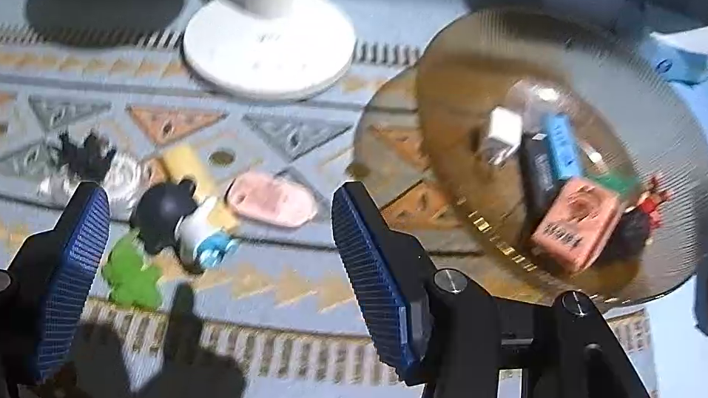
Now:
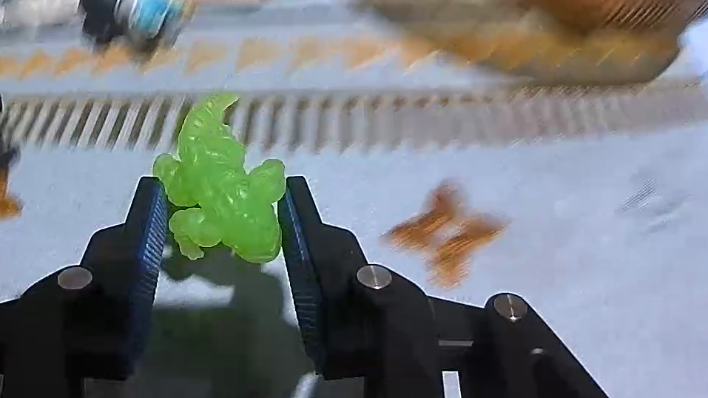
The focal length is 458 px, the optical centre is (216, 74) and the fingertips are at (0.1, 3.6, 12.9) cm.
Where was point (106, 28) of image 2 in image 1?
[161, 244]
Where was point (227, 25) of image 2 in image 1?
[266, 247]
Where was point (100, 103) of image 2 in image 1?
[156, 317]
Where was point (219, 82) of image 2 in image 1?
[261, 315]
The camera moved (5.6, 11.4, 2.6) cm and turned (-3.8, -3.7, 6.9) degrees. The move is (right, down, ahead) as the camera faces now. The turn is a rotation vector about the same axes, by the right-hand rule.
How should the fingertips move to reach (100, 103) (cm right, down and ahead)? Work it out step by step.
Same point in image 1: (156, 317)
Lens distortion: too large to triangulate
Estimated depth ≈ 22.5 cm
Right of the camera = (x − centre x) × depth / focal length = (100 − 216) × 22.5 / 458 = -5.7 cm
Down from the camera = (y − centre y) × depth / focal length = (103 − 74) × 22.5 / 458 = 1.4 cm
From the fingertips = (right, down, depth) − fingertips = (-5.7, 1.4, 22.5) − (0.1, 3.6, 12.9) = (-5.8, -2.2, 9.6) cm
If I closed now, would that point be between the fingertips? no
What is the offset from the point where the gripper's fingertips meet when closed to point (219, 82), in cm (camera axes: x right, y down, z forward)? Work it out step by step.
Same point in image 1: (261, 315)
Lens distortion: too large to triangulate
Estimated depth ≈ 21.8 cm
Right of the camera = (x − centre x) × depth / focal length = (219 − 216) × 21.8 / 458 = 0.1 cm
Down from the camera = (y − centre y) × depth / focal length = (82 − 74) × 21.8 / 458 = 0.4 cm
From the fingertips = (right, down, depth) − fingertips = (0.1, 0.4, 21.8) − (0.1, 3.6, 12.9) = (0.0, -3.2, 8.9) cm
If I closed now, would that point be between the fingertips? no
